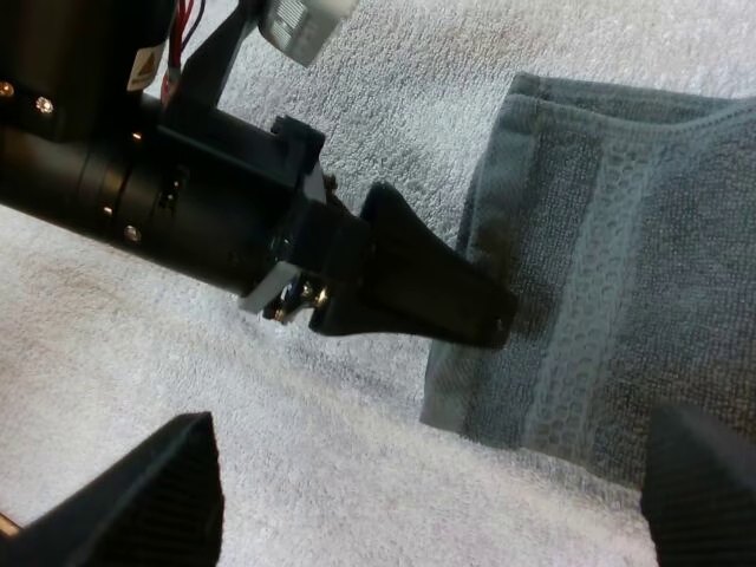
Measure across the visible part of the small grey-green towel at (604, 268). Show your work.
Real size ≈ 16.2 cm
Endpoints: (584, 465), (624, 87)
Apparent size = √((624 - 584)² + (465 - 87)²) = 380 px
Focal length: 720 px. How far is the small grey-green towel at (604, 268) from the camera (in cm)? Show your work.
Depth = focal length · real size / apparent size = 720 · 16.2 / 380 = 30.7 cm
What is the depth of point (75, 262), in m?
0.456
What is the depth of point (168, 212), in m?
0.217
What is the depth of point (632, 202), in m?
0.303
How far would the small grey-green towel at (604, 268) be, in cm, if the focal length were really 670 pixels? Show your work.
Depth = focal length · real size / apparent size = 670 · 16.2 / 380 = 28.6 cm
